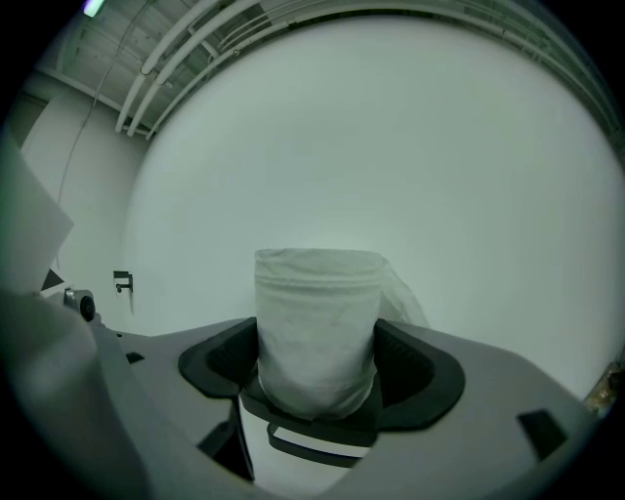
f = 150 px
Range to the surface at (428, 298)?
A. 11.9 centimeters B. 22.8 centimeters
A
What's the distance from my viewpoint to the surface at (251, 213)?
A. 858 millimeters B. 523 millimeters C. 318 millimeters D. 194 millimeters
D
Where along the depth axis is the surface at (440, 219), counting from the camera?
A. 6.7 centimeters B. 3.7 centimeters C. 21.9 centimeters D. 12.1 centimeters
D
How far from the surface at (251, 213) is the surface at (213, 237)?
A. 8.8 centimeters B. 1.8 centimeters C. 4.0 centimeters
A
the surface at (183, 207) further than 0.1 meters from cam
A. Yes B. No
A
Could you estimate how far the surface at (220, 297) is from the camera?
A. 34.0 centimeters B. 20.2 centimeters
B
